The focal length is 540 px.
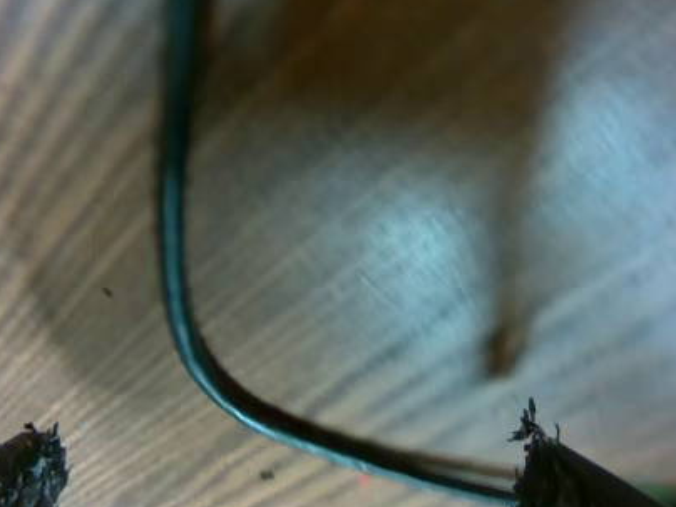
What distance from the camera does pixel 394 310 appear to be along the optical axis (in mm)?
96

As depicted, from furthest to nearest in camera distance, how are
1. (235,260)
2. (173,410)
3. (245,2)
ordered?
1. (173,410)
2. (235,260)
3. (245,2)

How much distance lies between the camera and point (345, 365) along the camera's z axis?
104 millimetres

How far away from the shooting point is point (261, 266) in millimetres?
90

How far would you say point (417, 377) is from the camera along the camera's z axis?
10.6cm

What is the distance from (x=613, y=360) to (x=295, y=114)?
2.89 inches

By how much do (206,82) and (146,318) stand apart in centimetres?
4.7

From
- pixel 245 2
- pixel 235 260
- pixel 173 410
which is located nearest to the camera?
pixel 245 2

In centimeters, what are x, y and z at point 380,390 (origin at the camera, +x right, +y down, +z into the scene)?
(0.8, 2.7, 10.8)

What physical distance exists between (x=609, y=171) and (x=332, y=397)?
6.4cm

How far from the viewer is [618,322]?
96 millimetres

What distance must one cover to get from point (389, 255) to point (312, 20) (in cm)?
3.8

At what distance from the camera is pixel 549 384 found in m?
0.106

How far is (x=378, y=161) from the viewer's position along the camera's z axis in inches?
3.09

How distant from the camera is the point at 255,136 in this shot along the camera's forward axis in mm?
76

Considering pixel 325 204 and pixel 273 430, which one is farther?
pixel 273 430

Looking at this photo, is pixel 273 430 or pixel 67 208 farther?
pixel 273 430

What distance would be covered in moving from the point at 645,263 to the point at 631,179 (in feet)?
0.054

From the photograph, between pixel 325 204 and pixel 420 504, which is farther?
pixel 420 504

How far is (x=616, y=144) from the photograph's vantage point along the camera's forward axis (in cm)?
7.7

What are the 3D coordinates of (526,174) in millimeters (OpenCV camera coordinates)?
(27, -11, 80)

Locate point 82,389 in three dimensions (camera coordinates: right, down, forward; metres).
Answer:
(-0.054, 0.029, 0.110)
